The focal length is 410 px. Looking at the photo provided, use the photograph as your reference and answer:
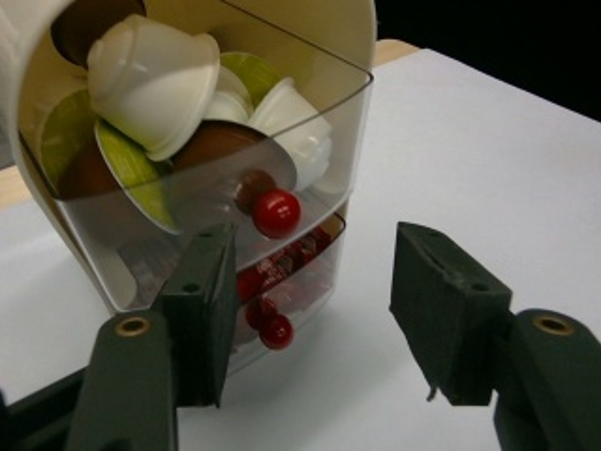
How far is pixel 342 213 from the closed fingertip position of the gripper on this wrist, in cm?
10.5

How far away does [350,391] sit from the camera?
0.238 meters

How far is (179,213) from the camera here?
0.436 ft

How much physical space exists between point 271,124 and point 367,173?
22.5 cm

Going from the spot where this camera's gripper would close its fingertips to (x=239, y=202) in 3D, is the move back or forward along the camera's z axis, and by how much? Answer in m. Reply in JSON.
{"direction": "forward", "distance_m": 0.030}

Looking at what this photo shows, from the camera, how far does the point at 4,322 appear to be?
26.0 cm

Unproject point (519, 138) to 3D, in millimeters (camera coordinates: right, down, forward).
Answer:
(226, -90, 429)

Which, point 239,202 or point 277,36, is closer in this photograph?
point 239,202

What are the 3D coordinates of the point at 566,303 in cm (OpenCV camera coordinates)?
(18.3, 5.4, 28.7)

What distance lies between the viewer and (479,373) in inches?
3.03

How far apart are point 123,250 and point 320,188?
0.083 m

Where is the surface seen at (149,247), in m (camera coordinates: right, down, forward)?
(-0.050, 0.007, 0.133)

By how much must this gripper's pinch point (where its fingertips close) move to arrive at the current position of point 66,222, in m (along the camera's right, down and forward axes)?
(-0.073, -0.008, 0.001)

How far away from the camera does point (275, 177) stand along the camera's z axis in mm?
149

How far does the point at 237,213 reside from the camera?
146 mm

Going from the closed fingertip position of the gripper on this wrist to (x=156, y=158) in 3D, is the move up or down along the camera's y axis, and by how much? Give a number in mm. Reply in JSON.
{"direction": "up", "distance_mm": 33}

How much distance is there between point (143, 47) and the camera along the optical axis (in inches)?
5.45

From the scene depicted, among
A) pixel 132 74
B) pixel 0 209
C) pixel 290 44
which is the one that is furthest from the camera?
pixel 0 209

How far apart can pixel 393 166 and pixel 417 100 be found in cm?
13.6

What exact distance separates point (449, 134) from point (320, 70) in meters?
0.293

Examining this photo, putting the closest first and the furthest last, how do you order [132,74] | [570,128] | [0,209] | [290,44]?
[132,74] < [290,44] < [0,209] < [570,128]

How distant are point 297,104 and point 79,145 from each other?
93 mm

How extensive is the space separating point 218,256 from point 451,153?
37.2 cm

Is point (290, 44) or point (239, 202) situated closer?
point (239, 202)

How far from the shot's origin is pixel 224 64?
187mm

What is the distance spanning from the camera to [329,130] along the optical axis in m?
0.160

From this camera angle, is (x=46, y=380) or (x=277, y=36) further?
(x=46, y=380)
